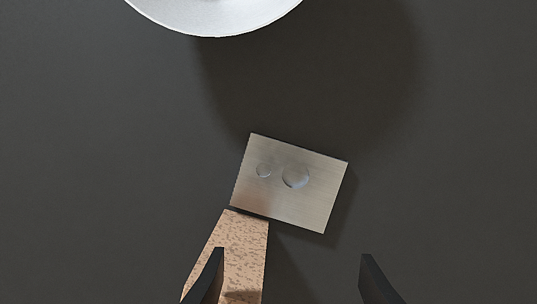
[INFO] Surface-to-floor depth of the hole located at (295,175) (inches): 0.3 inches
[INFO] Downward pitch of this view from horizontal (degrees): 82 deg
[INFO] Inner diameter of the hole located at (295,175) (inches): 0.8 inches
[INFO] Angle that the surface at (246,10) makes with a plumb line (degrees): 33 deg
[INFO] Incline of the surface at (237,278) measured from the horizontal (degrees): 90 deg
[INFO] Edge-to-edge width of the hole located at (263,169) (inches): 0.5 inches
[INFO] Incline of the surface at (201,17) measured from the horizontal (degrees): 58 deg
